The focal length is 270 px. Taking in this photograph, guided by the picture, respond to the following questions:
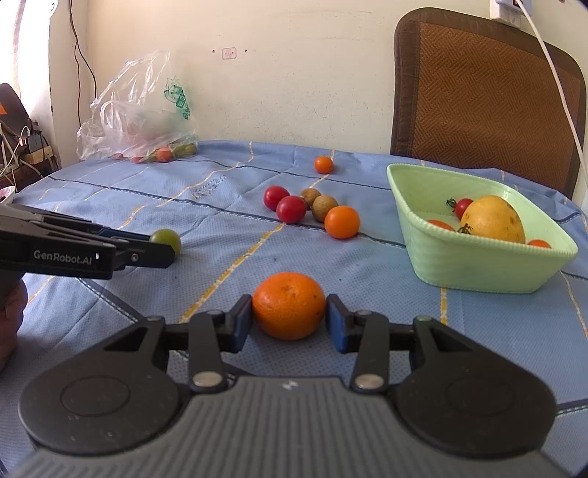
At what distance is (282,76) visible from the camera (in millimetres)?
446

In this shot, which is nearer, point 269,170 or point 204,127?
point 269,170

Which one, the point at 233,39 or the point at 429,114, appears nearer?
the point at 429,114

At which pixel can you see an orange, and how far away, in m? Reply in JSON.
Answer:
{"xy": [289, 305], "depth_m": 0.124}

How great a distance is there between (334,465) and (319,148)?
479 mm

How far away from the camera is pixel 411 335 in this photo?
0.271 feet

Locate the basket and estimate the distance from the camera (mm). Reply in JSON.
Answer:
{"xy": [477, 268], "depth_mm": 158}

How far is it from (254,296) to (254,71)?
1.569 feet

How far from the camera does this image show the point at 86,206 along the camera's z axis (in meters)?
0.310

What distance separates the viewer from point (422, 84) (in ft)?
1.128

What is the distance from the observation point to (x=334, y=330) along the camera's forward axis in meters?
0.111

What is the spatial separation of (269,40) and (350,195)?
0.339 m

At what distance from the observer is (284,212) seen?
0.263 m

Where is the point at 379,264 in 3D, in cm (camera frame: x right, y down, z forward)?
(7.3, 2.2, 21.0)

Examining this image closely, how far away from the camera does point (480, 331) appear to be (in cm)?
14.2

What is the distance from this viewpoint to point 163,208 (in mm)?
297

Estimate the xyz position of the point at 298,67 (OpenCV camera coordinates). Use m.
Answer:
(0.021, -0.303, 0.427)

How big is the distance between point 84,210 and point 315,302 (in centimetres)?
34.4

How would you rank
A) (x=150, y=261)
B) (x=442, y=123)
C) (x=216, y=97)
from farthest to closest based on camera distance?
(x=216, y=97) → (x=442, y=123) → (x=150, y=261)
